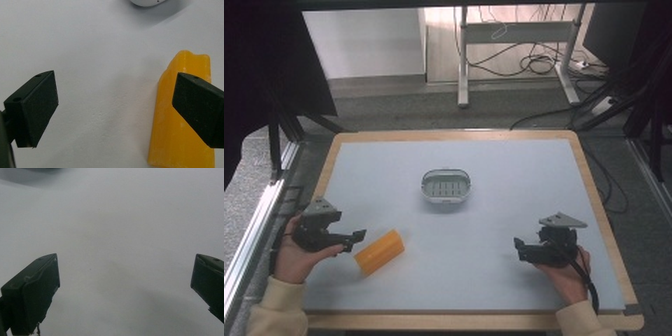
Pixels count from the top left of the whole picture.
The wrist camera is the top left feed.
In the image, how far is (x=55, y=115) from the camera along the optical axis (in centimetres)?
18.0

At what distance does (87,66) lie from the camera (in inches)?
8.39

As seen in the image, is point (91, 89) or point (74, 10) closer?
point (91, 89)

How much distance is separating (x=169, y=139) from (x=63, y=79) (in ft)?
0.477

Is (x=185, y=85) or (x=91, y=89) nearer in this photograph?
(x=185, y=85)

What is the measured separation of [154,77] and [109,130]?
96 mm

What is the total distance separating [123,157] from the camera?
166 mm

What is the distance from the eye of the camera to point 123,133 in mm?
177

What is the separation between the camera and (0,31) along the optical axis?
0.228 m

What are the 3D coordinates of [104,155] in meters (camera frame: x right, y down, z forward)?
(-0.009, 0.079, 0.166)

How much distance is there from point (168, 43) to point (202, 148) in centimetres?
17.1

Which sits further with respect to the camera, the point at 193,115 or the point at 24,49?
the point at 24,49

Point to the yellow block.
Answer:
(170, 133)

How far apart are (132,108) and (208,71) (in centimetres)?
9.1

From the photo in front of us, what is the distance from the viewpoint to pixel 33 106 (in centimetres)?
7.3

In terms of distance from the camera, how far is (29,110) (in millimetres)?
70

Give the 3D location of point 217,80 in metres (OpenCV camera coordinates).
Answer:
(0.149, -0.004, 0.219)

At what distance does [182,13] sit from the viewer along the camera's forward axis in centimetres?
27.2
